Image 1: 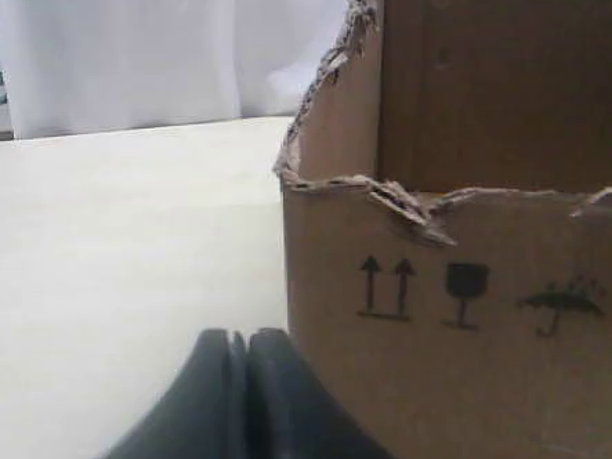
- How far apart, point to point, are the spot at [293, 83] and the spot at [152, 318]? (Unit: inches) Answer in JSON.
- {"result_in": 12.8}
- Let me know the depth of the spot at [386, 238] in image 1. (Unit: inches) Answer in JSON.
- {"result_in": 6.4}
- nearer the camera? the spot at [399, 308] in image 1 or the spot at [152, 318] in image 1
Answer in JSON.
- {"result": "spot at [399, 308] in image 1"}
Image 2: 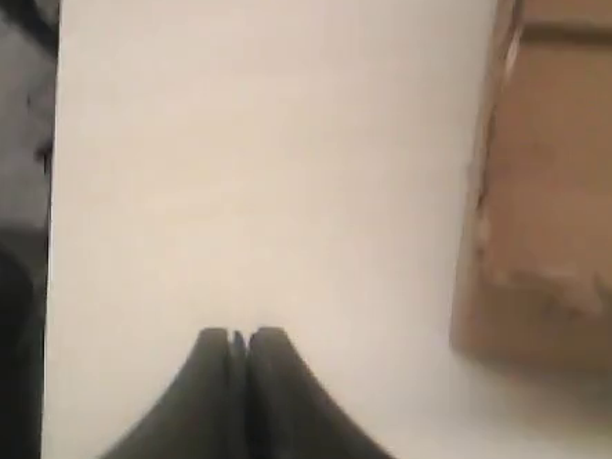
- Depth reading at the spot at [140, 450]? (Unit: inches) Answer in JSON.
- {"result_in": 3.0}
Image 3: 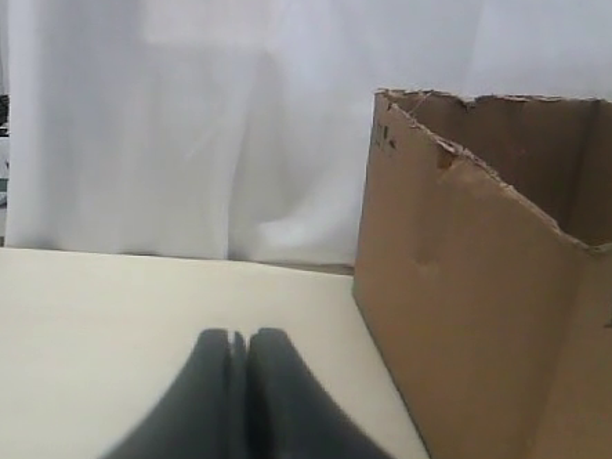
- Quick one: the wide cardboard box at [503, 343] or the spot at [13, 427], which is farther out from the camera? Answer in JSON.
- {"result": "spot at [13, 427]"}
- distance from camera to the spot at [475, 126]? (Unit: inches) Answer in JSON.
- {"result_in": 24.3}
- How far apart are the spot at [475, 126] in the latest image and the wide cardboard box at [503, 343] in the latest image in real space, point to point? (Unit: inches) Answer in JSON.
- {"result_in": 11.7}
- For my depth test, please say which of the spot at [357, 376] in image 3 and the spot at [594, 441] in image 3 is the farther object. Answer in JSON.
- {"result": "spot at [357, 376] in image 3"}
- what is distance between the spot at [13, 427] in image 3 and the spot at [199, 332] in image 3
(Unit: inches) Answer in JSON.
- {"result_in": 6.8}
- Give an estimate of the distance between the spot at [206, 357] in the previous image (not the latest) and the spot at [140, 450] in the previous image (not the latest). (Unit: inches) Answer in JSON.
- {"result_in": 1.2}
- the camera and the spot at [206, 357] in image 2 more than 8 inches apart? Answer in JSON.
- {"result": false}
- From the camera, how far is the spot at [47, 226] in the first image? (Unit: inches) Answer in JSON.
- {"result_in": 20.8}
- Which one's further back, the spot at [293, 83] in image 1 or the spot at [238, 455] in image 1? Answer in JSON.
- {"result": "spot at [293, 83] in image 1"}
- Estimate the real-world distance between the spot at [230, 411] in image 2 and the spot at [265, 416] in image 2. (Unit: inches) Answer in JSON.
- {"result_in": 0.2}
